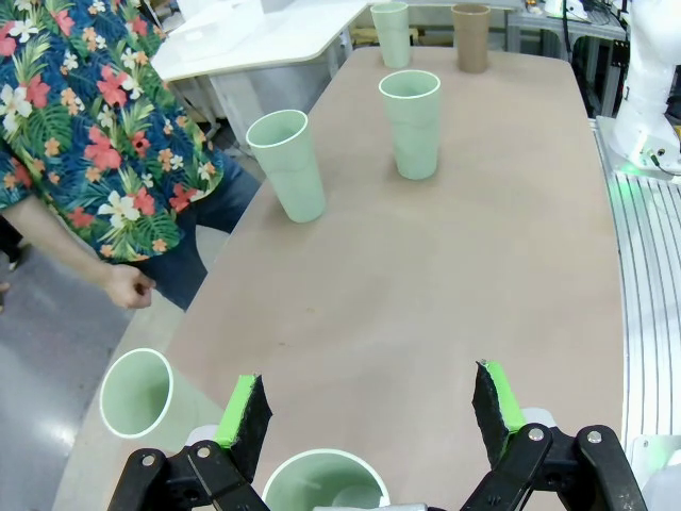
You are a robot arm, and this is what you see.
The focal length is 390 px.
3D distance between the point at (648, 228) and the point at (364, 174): 60.5 centimeters
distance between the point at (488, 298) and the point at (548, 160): 31.3 centimeters
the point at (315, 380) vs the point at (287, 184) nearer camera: The point at (315, 380)
